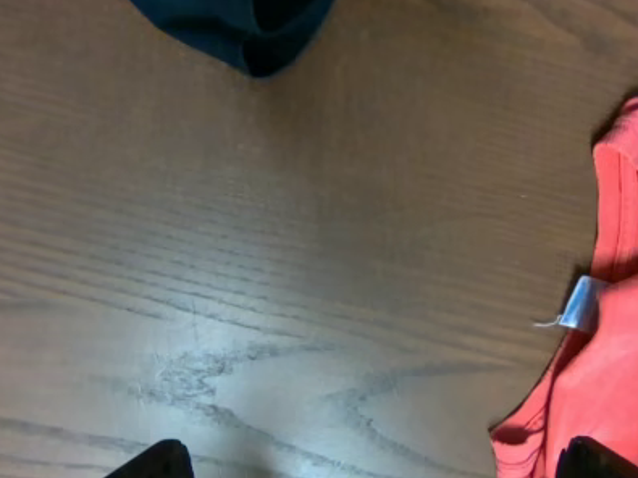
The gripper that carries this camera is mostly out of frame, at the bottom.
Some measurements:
Operator: What's the z-distance of the white tag at 579,318 from the camera? I need it in inches. Round it. Tell me briefly.
Robot: Estimated at 12 inches.
